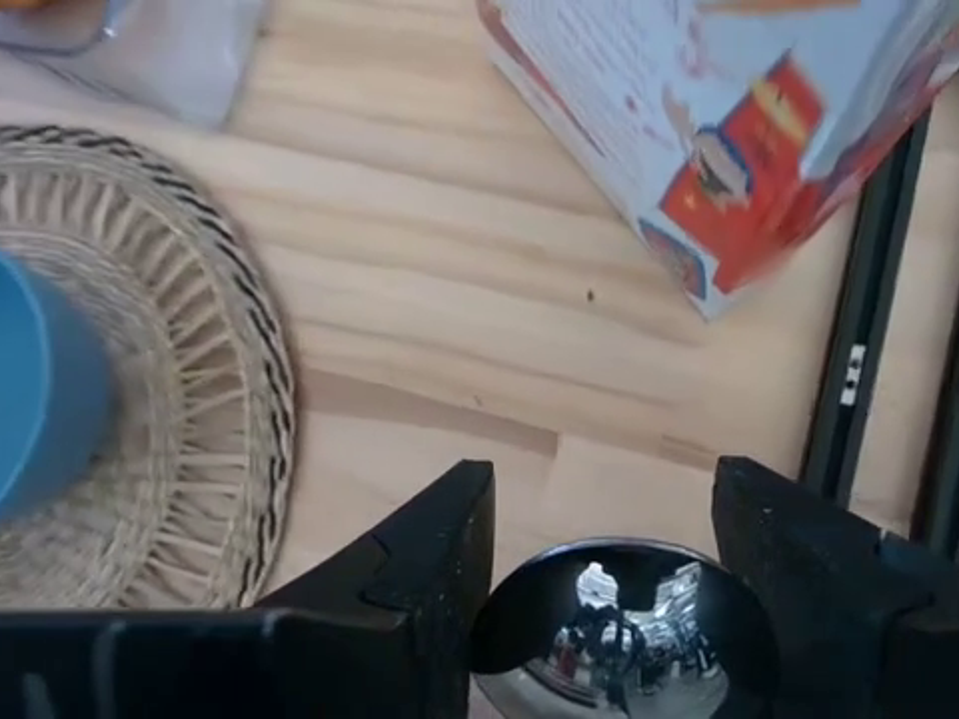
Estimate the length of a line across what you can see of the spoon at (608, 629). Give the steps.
Real span ≈ 3.9 cm
Endpoints: (474, 629), (770, 629)
Span in pixels = 770 - 474 = 296 px
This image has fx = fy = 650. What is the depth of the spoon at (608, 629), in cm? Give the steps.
Distance = focal length · real span / span in pixels = 650 · 3.9 / 296 = 8.6 cm
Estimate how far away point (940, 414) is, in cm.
30.8
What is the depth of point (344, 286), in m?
0.359
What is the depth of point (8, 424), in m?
0.349
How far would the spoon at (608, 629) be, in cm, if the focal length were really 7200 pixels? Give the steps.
Distance = focal length · real span / span in pixels = 7200 · 3.9 / 296 = 94.9 cm
